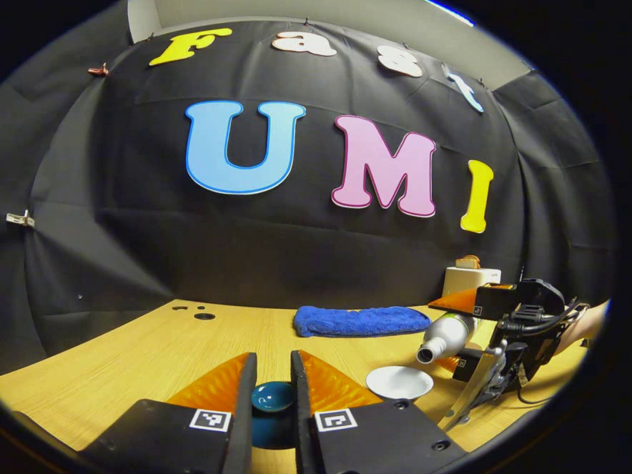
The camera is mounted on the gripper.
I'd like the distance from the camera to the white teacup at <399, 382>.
8 in.
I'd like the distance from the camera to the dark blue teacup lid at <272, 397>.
3 in.
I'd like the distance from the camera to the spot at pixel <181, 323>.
15 in.
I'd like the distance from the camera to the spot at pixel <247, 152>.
21 in.
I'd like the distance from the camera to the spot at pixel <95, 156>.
15 in.
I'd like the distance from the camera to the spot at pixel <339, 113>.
23 in.
